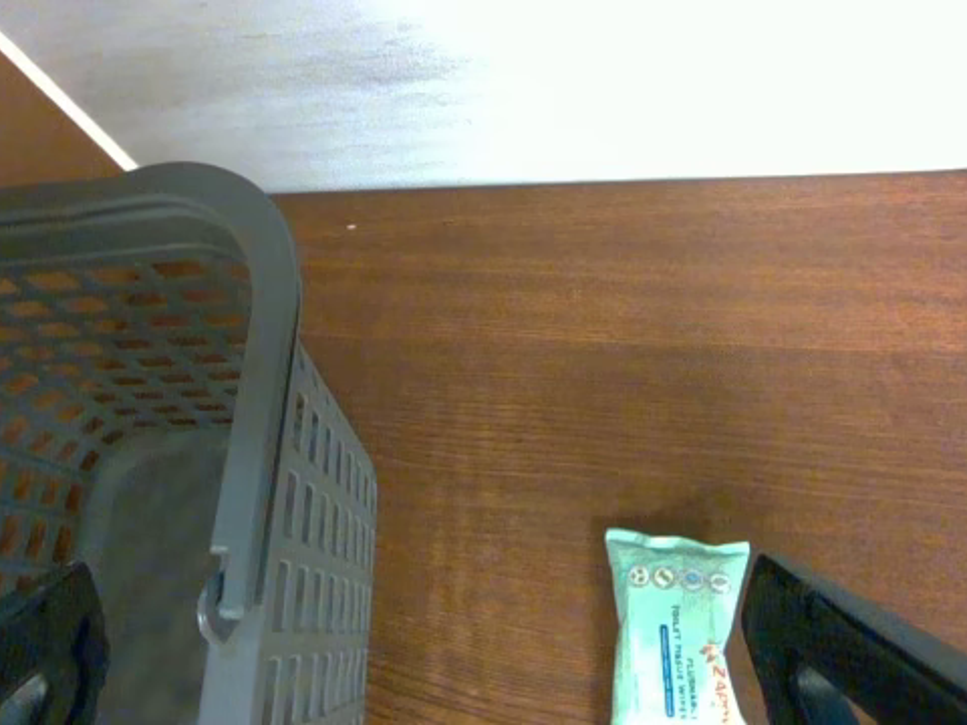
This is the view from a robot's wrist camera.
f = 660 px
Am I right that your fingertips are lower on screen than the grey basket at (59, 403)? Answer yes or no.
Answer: Yes.
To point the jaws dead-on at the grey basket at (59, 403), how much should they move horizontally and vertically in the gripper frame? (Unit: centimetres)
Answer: Left by 26.2cm, down by 15.6cm.
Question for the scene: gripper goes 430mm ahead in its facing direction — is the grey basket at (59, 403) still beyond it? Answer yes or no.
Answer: No.
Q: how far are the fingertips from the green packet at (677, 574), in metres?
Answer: About 0.350m.
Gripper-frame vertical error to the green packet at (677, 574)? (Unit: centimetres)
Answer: Down by 21.7cm.
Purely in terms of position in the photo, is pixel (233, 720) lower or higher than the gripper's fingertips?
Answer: Lower.
